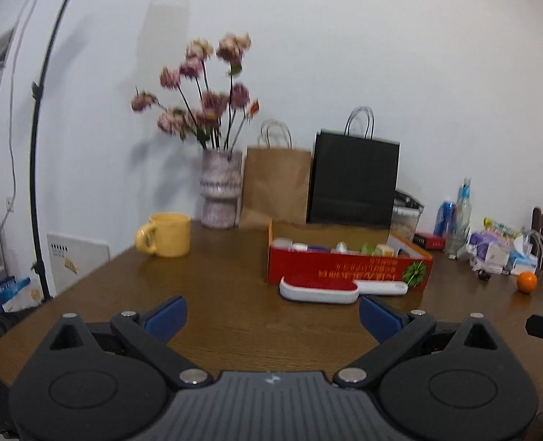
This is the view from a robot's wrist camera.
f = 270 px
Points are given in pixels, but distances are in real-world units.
[INFO] dist the point at column 239, row 55 to the point at column 301, row 8: 18.7 inches
[INFO] dist the point at column 52, row 280 to the point at column 129, row 171: 30.8 inches
[INFO] dist the point at column 369, row 345 to the point at column 370, row 17: 41.1 inches
[INFO] the point at column 375, row 318 depth from viewpoint: 4.6 inches
